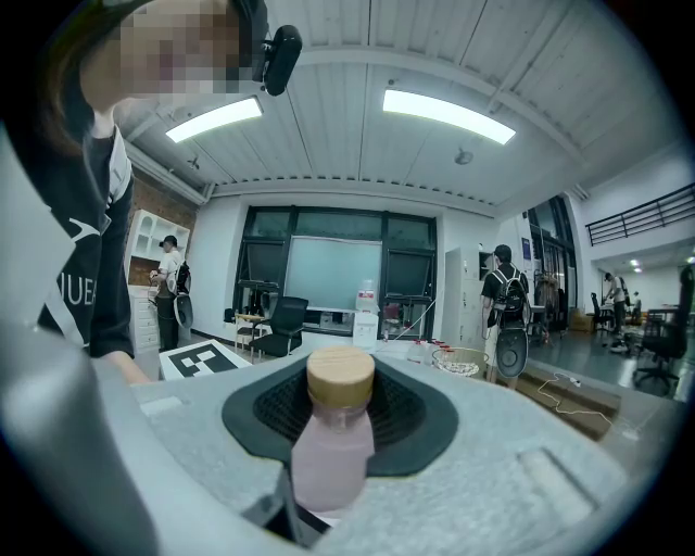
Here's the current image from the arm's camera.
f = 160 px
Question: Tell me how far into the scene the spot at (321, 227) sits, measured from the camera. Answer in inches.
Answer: 113.7 in

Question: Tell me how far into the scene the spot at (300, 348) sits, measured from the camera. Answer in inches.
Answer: 92.0 in

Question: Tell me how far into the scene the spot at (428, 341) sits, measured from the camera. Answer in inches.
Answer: 96.4 in

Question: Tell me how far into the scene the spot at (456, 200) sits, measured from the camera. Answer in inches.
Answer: 94.4 in

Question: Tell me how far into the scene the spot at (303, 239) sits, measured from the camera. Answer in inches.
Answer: 112.0 in

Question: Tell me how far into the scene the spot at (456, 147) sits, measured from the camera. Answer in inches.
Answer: 56.0 in

